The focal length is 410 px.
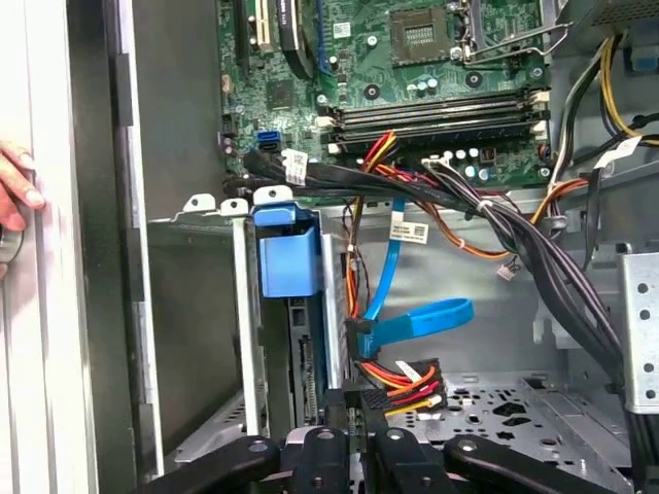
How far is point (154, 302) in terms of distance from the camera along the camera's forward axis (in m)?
0.205

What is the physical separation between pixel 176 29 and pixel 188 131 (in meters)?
0.063

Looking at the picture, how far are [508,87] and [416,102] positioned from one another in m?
0.067

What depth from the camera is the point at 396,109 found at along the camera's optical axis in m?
0.301

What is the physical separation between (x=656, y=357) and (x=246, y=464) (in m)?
0.153

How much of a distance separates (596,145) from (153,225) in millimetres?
302

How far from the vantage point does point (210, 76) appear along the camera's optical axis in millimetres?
307

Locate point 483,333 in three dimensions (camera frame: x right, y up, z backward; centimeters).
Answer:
(12.1, -6.4, -31.4)

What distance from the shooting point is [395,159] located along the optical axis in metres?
0.302

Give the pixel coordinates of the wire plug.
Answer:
[377,398]

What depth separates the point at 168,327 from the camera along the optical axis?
0.720ft

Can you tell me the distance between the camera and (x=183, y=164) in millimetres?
245

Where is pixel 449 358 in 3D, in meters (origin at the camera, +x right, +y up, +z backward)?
(0.096, -0.084, -0.319)

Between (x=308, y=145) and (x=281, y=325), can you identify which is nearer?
(x=281, y=325)

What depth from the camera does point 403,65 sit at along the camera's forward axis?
1.003 ft

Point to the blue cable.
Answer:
(412, 320)

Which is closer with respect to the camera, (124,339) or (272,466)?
(272,466)

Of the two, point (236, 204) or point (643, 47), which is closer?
point (236, 204)

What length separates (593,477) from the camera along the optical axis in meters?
0.183
